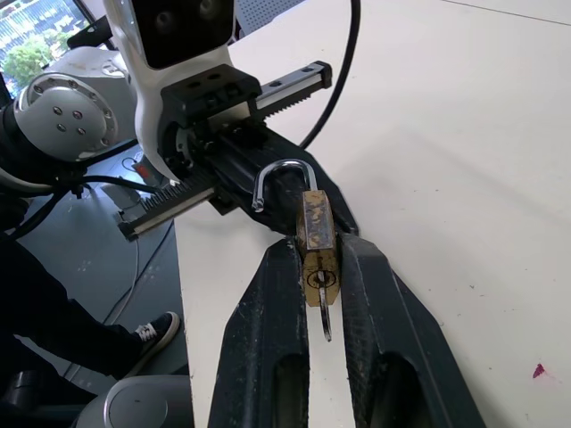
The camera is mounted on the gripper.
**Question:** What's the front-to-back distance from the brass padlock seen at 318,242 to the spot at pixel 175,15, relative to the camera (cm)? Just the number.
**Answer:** 3.9

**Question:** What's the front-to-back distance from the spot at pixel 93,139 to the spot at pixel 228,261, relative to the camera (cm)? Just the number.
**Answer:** 4.9

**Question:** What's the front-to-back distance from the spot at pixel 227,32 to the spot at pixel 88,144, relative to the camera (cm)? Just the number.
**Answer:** 8.3

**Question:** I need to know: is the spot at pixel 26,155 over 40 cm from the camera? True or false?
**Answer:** False

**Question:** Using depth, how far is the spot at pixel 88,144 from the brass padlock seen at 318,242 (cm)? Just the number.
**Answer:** 20.2

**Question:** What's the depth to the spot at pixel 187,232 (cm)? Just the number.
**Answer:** 31.9

